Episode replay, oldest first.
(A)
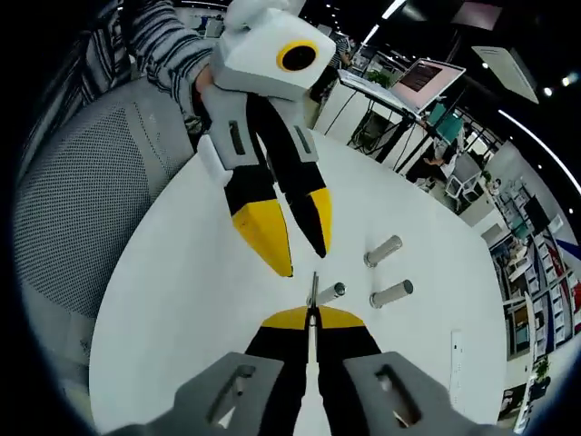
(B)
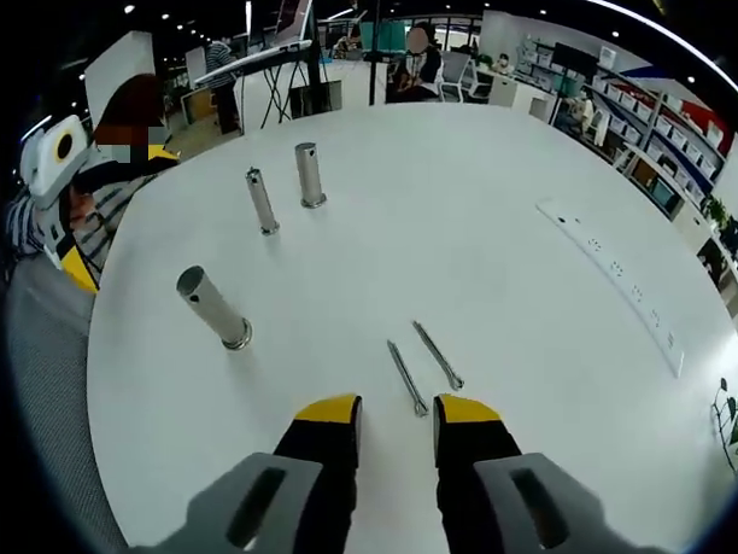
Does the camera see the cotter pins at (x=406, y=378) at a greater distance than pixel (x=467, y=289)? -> no
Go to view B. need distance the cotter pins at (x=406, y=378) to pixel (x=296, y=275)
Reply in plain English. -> It's about 11.5 cm.
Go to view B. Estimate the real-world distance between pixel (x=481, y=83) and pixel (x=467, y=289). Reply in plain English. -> I'd say 358.7 cm.
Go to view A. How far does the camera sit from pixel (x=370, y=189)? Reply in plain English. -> It's 40.2 cm away.
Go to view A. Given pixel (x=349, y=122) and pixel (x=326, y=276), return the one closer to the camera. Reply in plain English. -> I'd say pixel (x=326, y=276).
